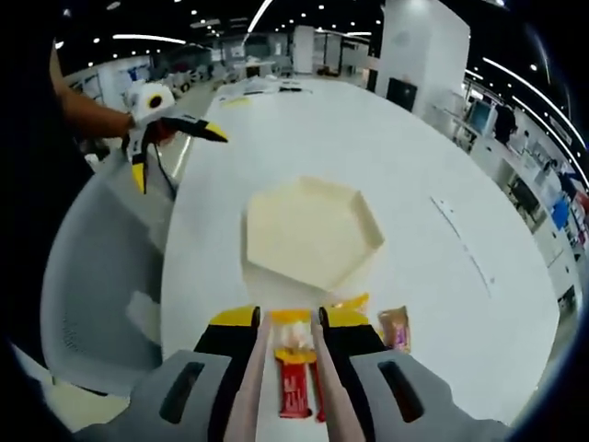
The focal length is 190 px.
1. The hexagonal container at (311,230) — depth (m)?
approximately 0.314 m
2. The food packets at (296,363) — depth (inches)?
approximately 6.9 in
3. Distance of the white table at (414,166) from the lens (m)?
approximately 0.481 m
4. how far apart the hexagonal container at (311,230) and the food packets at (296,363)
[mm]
approximately 201 mm
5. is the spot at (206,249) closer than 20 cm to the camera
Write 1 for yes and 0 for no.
0
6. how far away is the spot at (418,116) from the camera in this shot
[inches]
approximately 79.5 in
